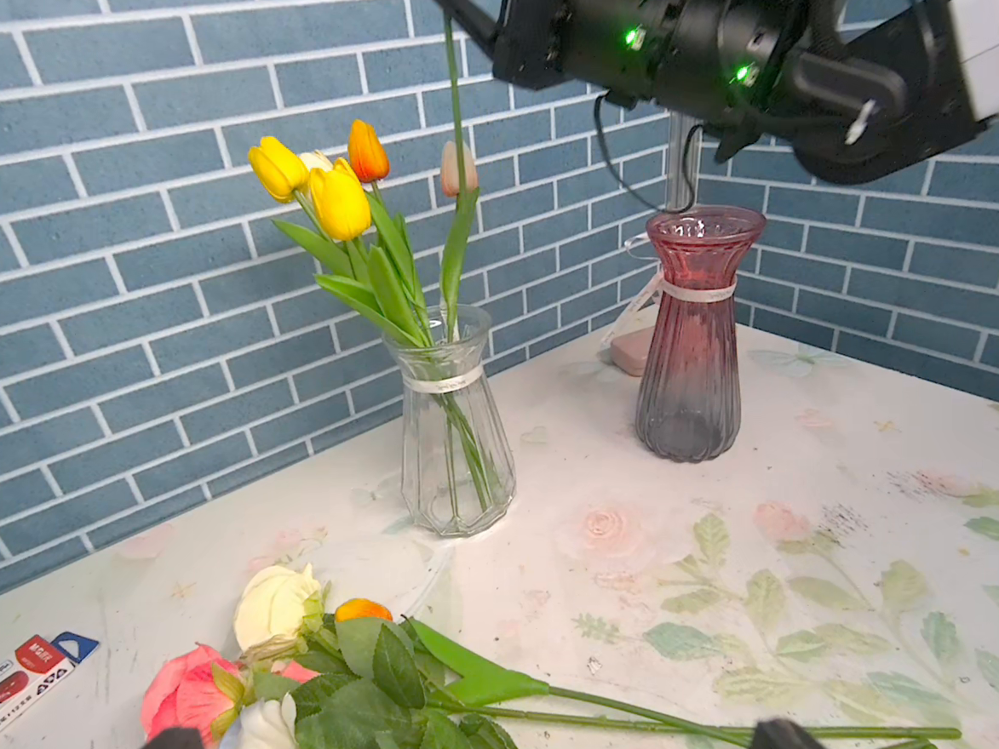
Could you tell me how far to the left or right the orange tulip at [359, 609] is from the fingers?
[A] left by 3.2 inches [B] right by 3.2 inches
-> A
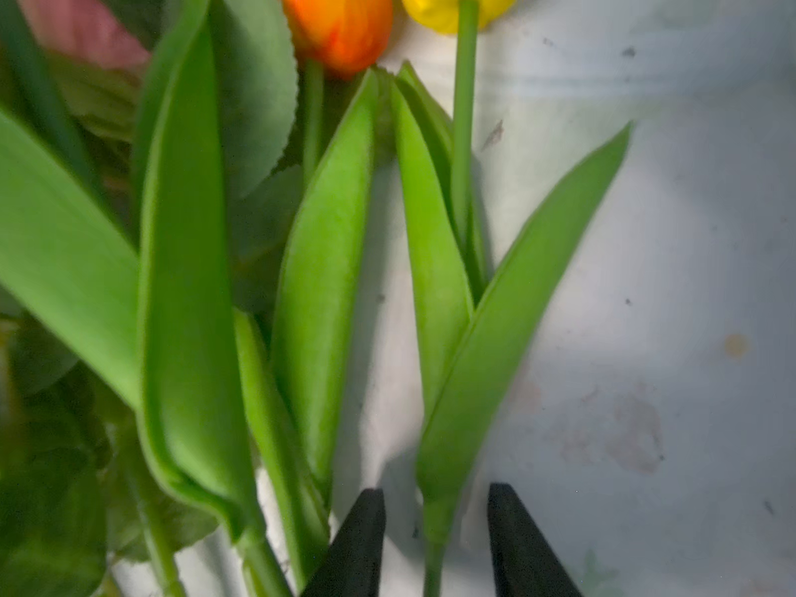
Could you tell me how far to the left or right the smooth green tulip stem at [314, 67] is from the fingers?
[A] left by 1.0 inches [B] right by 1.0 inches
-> A
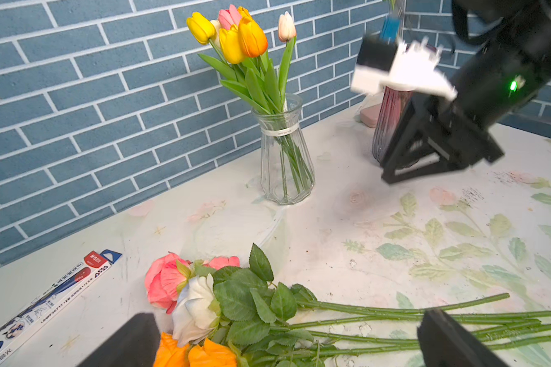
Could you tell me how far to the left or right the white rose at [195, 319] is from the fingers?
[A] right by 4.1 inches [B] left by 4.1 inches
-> B
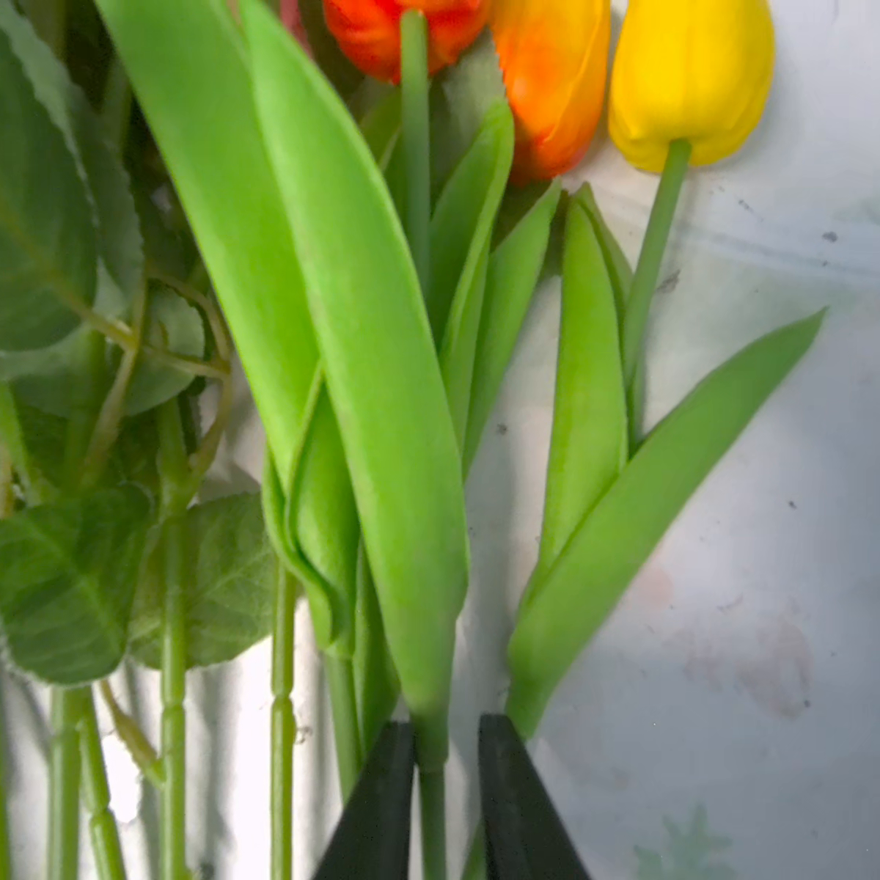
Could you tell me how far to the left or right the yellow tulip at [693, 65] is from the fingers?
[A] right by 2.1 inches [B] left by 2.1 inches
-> A
